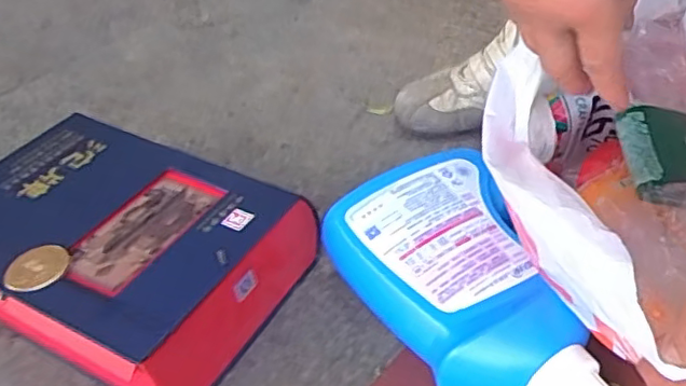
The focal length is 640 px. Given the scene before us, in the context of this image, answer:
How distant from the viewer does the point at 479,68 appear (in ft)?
2.32

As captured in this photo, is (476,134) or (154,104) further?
(154,104)

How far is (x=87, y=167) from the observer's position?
24.74 inches

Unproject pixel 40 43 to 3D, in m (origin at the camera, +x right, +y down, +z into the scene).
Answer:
(-0.431, -0.219, 0.992)

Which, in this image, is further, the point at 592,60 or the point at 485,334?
the point at 485,334

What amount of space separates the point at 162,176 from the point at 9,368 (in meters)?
0.20

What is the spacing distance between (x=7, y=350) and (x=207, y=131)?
0.31 m

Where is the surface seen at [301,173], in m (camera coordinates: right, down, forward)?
(-0.044, -0.023, 0.723)

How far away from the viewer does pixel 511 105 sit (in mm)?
437

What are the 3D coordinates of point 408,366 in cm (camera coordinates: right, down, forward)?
(5.5, 14.2, 53.4)

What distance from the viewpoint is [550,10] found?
29.8 cm

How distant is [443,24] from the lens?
35.80 inches

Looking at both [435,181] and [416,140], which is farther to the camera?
[416,140]

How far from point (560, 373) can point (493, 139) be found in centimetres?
17.2

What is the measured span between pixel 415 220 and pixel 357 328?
11.3 centimetres

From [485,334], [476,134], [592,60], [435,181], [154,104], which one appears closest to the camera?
[592,60]

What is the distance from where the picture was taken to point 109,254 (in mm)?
545

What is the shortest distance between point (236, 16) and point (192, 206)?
51.0 cm

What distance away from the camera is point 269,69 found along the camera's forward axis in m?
0.89

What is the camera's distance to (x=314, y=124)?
0.78 metres

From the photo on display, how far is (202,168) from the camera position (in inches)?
24.10

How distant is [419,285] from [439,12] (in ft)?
1.87

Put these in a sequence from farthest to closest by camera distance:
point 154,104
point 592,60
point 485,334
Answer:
point 154,104 → point 485,334 → point 592,60
